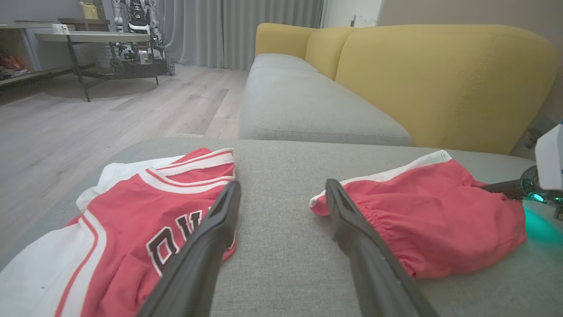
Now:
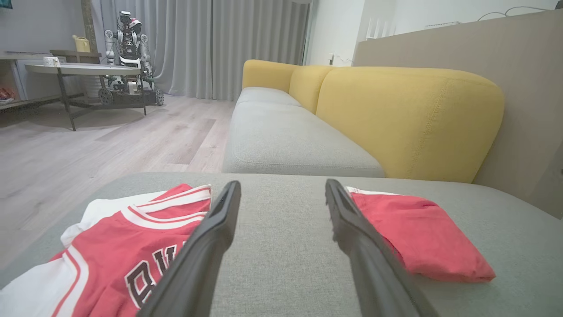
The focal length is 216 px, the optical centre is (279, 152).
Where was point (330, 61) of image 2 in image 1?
[352, 22]
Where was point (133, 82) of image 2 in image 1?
[143, 51]
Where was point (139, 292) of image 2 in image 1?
[162, 261]
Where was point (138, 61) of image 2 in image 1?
[147, 28]
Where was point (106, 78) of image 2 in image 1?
[116, 47]
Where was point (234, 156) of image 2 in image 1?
[252, 123]
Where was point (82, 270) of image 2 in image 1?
[100, 236]
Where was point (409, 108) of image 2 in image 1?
[447, 70]
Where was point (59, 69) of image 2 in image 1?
[68, 37]
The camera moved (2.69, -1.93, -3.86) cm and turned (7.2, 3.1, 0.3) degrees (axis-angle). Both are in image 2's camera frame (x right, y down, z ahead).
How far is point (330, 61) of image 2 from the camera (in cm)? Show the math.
In image 1: (352, 22)
Lens distortion: small
Corrected for the turn = (352, 22) rotated by (-7.2, -3.1, -0.3) degrees = (335, 58)
Disparity in x = 335 - 330 = 5 px, too small to triangulate
Depth by eye ≈ 217.9 cm
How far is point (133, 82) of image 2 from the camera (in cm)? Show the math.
In image 1: (143, 51)
Lens distortion: small
Corrected for the turn = (143, 51) rotated by (-7.2, -3.1, -0.3) degrees = (133, 80)
Disparity in y = 80 - 82 = -2 px, too small to triangulate
Depth by eye ≈ 239.7 cm
